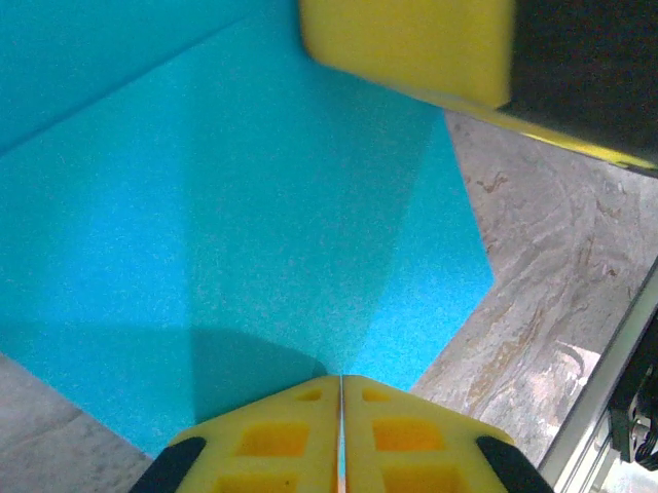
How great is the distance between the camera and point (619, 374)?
0.255 metres

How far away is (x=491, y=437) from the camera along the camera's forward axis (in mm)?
63

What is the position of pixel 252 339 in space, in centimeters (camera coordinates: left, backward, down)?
(1.6, -7.9, 1.8)

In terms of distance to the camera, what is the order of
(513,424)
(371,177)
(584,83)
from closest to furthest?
(584,83) → (371,177) → (513,424)

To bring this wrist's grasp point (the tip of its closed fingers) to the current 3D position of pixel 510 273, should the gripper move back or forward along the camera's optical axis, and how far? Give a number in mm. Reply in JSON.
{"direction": "forward", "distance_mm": 46}

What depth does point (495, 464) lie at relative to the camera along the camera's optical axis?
2.22 inches

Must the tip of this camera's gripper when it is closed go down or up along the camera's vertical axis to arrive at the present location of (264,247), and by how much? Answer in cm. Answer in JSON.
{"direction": "up", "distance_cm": 3.5}

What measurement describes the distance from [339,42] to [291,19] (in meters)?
0.014

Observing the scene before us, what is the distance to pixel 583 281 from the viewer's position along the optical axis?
0.185m

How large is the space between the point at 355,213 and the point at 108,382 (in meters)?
0.056

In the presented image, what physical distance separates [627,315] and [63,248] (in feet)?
0.940

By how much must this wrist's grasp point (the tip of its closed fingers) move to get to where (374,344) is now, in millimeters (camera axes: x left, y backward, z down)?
(-9, -9, -10)

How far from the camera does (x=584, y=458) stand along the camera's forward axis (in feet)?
0.784

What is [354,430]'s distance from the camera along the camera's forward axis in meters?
0.066

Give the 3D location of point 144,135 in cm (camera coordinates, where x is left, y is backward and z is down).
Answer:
(2.9, -6.0, -1.7)

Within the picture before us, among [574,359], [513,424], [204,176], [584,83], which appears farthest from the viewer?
[574,359]

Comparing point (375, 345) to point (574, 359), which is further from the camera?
point (574, 359)

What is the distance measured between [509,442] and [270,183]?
0.197 ft

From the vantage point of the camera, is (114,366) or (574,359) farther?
(574,359)

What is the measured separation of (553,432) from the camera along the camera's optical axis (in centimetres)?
19.5

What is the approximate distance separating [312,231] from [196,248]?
2.4 cm

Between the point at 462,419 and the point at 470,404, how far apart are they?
7.7 centimetres

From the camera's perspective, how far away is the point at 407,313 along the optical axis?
0.107 m

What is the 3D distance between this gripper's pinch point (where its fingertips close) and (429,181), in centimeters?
5.8

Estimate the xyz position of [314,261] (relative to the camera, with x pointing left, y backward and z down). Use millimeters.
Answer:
(4, -85, 3)

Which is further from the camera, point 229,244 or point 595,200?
point 595,200

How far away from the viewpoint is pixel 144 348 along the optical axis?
0.066 metres
